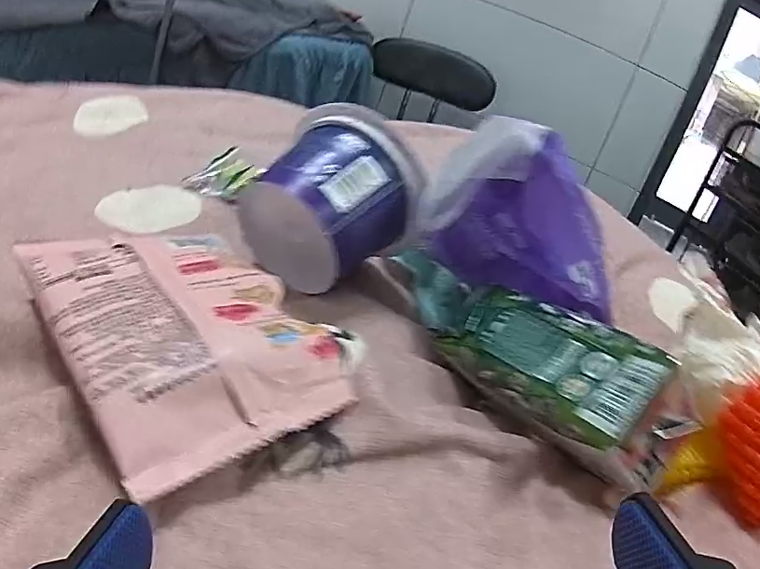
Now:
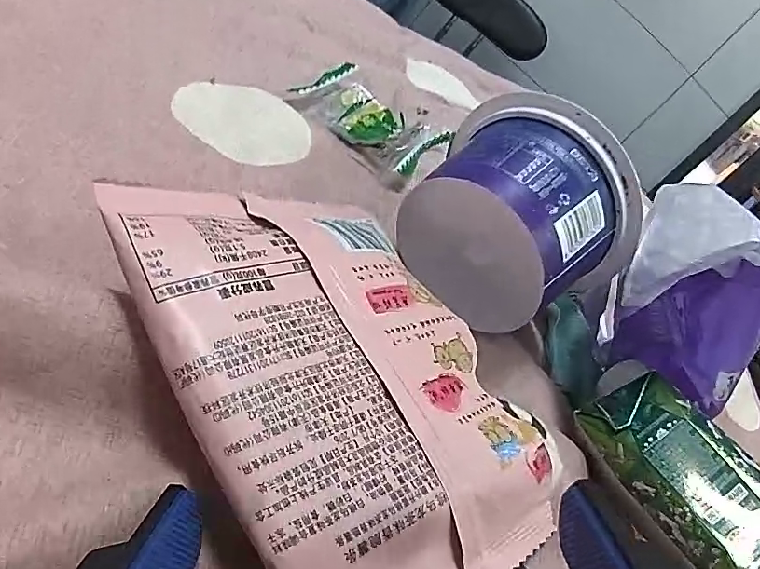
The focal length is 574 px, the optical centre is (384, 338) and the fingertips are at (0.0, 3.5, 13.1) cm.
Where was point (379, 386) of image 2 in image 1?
[174, 309]
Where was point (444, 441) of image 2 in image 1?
[222, 335]
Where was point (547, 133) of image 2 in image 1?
[331, 132]
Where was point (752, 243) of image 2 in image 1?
[513, 138]
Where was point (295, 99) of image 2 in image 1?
[190, 184]
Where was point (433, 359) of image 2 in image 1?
[231, 296]
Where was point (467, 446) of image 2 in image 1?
[243, 337]
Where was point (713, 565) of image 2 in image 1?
[554, 415]
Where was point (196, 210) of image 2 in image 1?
[75, 248]
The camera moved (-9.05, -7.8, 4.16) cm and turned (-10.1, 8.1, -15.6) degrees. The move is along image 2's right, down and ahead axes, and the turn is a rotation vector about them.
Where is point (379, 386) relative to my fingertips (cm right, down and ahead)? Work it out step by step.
Same point in image 1: (174, 309)
Lens distortion: small
Corrected for the turn = (174, 309) rotated by (10.1, -8.1, 15.6) degrees = (100, 128)
Parallax in x = 100 - 379 = -279 px
Pixels from centre = 100 - 384 = -284 px
Depth = (focal length × move right - pixels from centre × move ahead) / parallax = (574 × (-9.05) - (-284) × 4.16) / (-279) = (-5194.7 - (-1181.44)) / (-279) = -4013.26 / (-279) = 14.4 cm
Right of the camera = (x - centre x) × depth / focal length = (379 - 384) × 14.4 / 574 = -0.1 cm
Down from the camera = (y - centre y) × depth / focal length = (386 - 338) × 14.4 / 574 = 1.2 cm
From the fingertips = (right, down, depth) - fingertips = (-0.1, 1.2, 14.4) - (0.0, 3.5, 13.1) = (-0.1, -2.3, 1.3) cm
Between the fingers? no
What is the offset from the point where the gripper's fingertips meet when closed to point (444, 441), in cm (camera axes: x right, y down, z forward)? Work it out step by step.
Same point in image 1: (222, 335)
Lens distortion: small
Corrected for the turn = (222, 335) rotated by (10.1, -8.1, 15.6) degrees = (148, 172)
Parallax in x = 148 - 444 = -296 px
Pixels from centre = 148 - 384 = -236 px
Depth = (focal length × move right - pixels from centre × move ahead) / parallax = (574 × (-9.05) - (-236) × 4.16) / (-296) = (-5194.7 - (-981.76)) / (-296) = -4212.94 / (-296) = 14.2 cm
Right of the camera = (x - centre x) × depth / focal length = (444 - 384) × 14.2 / 574 = 1.5 cm
Down from the camera = (y - centre y) × depth / focal length = (441 - 338) × 14.2 / 574 = 2.5 cm
From the fingertips = (right, down, depth) - fingertips = (1.5, 2.5, 14.2) - (0.0, 3.5, 13.1) = (1.5, -1.0, 1.1) cm
Between the fingers? maybe
